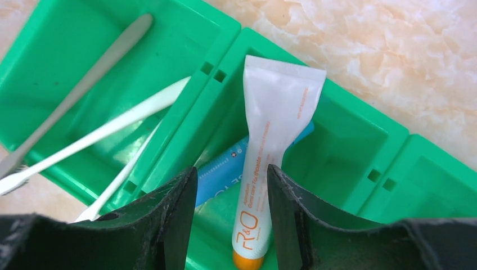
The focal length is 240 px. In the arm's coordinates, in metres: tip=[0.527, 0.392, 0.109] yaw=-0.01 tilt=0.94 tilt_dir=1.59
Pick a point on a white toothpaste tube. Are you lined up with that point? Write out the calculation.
White toothpaste tube: at (282, 84)
Spot straight below the gripper: (235, 166)
Offset right in the image ≈ 0.030 m
Offset up in the image ≈ 0.050 m
Image right, in the arm's axes = (cos(yaw), sin(yaw)) = (cos(-0.01), sin(-0.01)) = (1.000, -0.010)
Image up, in the arm's axes = (-sin(yaw), cos(yaw)) = (0.010, 1.000)
Move = offset right × image right + offset up × image up = 0.030 × (1.000, -0.010) + 0.050 × (0.010, 1.000) = (0.030, 0.050) m
Target = tip + move = (0.527, 0.392) + (0.030, 0.050) = (0.557, 0.442) m
Length of the move = √(0.030² + 0.050²) = 0.058 m
Lined up (within 0.02 m)? 0.058 ≥ 0.02, so no
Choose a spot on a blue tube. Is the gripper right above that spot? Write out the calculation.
Blue tube: at (221, 171)
Spot straight below the gripper: (235, 166)
Offset right in the image ≈ -0.011 m
Offset up in the image ≈ -0.004 m
Image right, in the arm's axes = (cos(yaw), sin(yaw)) = (cos(-0.01), sin(-0.01)) = (1.000, -0.010)
Image up, in the arm's axes = (-sin(yaw), cos(yaw)) = (0.010, 1.000)
Move = offset right × image right + offset up × image up = -0.011 × (1.000, -0.010) + (-0.004) × (0.010, 1.000) = (-0.011, -0.004) m
Target = tip + move = (0.527, 0.392) + (-0.011, -0.004) = (0.516, 0.388) m
Length of the move = √((-0.011)² + (-0.004)²) = 0.012 m
Lined up (within 0.02 m)? 0.012 < 0.02, so yes
